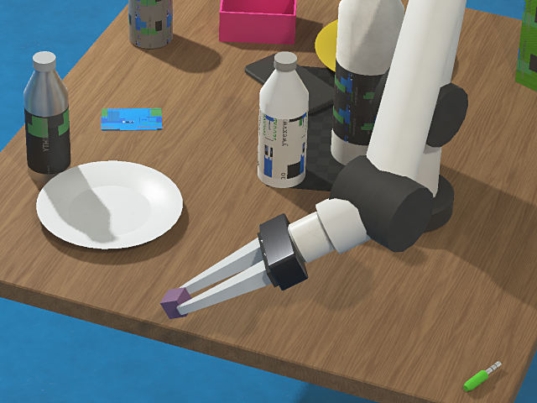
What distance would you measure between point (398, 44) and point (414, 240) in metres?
0.245

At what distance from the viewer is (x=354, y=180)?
239.9cm

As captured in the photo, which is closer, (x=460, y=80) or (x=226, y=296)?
(x=226, y=296)

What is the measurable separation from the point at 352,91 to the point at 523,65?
0.351 m

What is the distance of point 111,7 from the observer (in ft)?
14.378

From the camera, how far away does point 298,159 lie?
2.784 m

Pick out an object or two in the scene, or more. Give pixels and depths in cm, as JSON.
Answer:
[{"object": "cube", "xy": [174, 301], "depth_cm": 243.2}, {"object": "plug", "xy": [480, 377], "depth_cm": 248.9}]

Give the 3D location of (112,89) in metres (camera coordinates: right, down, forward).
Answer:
(-0.226, -0.163, 2.986)

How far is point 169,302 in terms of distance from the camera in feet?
7.993

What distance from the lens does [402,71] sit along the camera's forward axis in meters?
2.458

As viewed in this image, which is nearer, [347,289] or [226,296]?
[226,296]

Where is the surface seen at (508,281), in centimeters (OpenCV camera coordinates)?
(30.9, 10.3, 265.6)

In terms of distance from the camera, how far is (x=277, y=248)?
94.77 inches

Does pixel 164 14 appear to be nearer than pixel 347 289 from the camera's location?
No

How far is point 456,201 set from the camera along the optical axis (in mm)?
2790

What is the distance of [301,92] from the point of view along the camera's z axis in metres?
2.732

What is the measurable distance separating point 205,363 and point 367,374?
3.284 feet

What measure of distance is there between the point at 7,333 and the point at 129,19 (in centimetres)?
72.2
